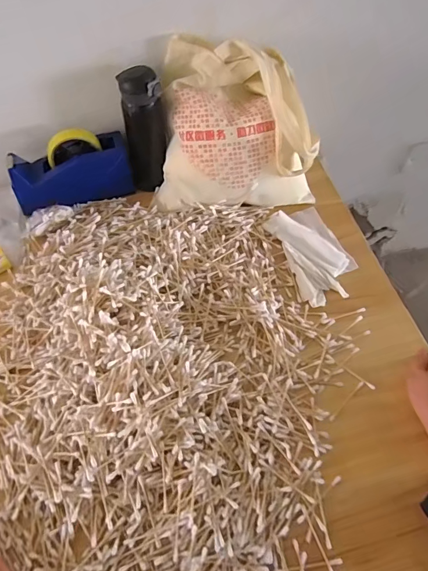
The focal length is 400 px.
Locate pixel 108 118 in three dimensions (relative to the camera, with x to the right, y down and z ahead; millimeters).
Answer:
(-177, -279, 639)

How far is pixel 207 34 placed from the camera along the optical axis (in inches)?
43.92

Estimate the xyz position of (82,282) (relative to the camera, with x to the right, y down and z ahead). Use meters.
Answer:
(-0.179, -0.005, 0.530)

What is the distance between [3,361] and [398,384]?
21.01 inches

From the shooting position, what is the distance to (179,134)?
0.62 meters

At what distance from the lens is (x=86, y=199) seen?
0.68 metres

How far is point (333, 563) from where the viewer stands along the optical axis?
440 mm

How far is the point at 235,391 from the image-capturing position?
51.0cm

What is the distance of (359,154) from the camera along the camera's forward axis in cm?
116.6

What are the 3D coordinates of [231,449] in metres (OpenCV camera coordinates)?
(0.020, 0.197, 0.490)

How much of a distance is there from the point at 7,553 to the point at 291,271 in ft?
1.67

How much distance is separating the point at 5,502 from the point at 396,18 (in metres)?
1.17

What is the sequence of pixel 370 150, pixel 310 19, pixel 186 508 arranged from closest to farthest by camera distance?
1. pixel 186 508
2. pixel 310 19
3. pixel 370 150

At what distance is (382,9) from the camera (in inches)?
35.25

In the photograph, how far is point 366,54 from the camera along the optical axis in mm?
987

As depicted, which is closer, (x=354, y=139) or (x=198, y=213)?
(x=198, y=213)

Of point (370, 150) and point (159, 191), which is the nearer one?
point (159, 191)

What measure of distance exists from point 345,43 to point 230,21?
0.33 meters

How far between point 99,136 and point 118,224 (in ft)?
0.51

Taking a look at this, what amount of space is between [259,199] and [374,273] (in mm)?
227

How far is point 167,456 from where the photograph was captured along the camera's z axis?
46.6 centimetres

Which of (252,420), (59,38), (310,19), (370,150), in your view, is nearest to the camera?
(252,420)

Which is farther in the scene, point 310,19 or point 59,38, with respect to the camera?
point 310,19
